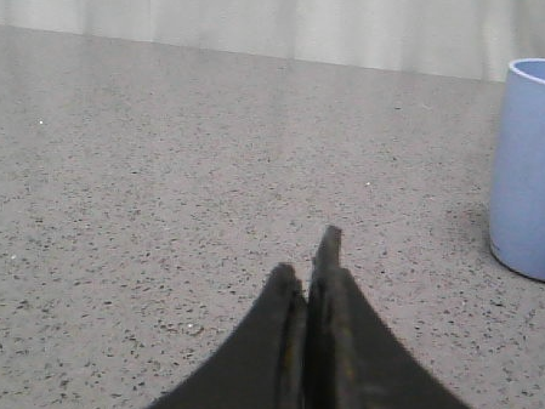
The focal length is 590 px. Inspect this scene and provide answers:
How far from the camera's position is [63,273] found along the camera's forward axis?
0.948ft

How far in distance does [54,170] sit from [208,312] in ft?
0.595

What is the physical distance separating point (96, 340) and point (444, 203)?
24.4cm

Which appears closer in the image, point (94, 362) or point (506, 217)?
point (94, 362)

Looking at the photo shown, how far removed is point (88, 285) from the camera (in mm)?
281

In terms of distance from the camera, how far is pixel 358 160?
456 mm

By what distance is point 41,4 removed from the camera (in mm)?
778

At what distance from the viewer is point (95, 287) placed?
11.04 inches

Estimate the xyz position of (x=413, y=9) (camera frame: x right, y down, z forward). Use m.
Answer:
(0.178, -0.248, 0.735)

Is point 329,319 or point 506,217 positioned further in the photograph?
point 506,217

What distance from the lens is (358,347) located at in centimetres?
8.6

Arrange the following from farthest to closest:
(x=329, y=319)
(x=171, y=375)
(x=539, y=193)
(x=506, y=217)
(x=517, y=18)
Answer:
(x=517, y=18)
(x=506, y=217)
(x=539, y=193)
(x=171, y=375)
(x=329, y=319)

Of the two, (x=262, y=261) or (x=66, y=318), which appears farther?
(x=262, y=261)

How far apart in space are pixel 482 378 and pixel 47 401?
164 mm

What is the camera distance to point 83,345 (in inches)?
9.61

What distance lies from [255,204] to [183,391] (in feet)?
0.976

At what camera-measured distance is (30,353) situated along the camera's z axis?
238 mm

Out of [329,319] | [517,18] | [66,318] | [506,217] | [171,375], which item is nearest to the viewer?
[329,319]

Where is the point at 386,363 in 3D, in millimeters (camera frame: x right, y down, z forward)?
(16, 22, 83)

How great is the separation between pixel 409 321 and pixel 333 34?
560mm

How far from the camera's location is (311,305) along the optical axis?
0.121 metres

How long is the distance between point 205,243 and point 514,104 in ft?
0.572

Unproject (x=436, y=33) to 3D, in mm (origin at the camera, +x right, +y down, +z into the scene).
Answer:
(211, -220, 745)
